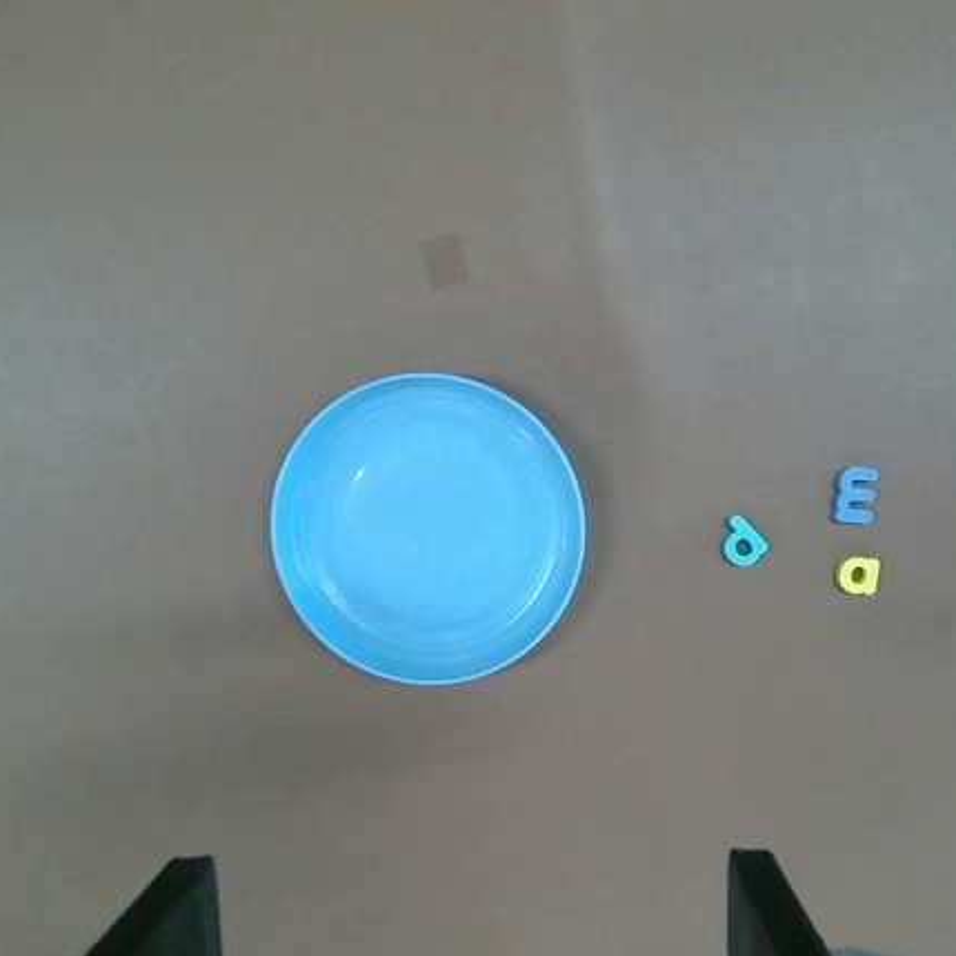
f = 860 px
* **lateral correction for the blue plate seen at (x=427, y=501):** 0.057 meters left
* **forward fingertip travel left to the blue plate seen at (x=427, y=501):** 0.399 meters
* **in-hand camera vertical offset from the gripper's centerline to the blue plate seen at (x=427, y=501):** 0.055 meters up
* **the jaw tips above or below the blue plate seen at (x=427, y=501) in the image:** below
